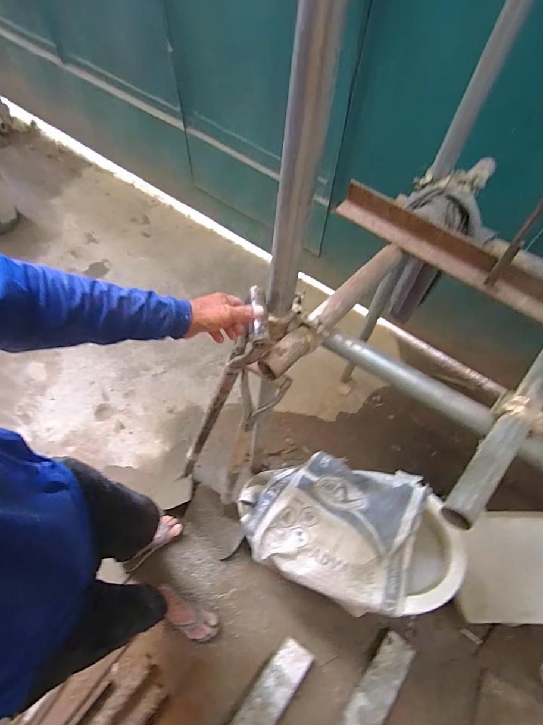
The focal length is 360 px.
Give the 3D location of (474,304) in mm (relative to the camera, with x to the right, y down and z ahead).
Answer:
(819, -200, 1524)

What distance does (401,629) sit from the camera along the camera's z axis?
3.509 ft

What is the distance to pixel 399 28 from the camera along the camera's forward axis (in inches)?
53.37

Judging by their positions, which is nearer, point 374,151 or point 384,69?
point 384,69

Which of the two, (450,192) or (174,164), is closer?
(450,192)

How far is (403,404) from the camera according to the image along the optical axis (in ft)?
5.189

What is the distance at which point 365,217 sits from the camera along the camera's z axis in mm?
832

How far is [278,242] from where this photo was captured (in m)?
0.568

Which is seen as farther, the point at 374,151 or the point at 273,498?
the point at 374,151

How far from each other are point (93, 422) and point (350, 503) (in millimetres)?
1121

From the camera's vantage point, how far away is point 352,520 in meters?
0.891

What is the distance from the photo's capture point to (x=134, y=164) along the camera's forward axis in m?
2.347

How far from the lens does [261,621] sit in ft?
3.545

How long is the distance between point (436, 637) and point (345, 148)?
1.940m

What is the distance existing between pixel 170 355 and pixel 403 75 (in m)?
1.351

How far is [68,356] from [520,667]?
6.950ft

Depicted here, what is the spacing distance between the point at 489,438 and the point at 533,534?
2.613ft

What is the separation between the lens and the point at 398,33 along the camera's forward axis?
1.364 meters

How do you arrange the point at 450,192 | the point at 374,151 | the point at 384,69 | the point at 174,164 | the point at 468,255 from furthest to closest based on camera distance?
the point at 174,164, the point at 374,151, the point at 384,69, the point at 450,192, the point at 468,255

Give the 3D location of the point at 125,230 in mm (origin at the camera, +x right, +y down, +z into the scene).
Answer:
(-817, -682, 2166)

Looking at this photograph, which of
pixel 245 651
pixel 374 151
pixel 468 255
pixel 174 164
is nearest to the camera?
pixel 468 255

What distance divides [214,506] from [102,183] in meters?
2.114

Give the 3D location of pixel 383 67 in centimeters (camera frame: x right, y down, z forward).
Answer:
(38.5, -97.3, 144.9)
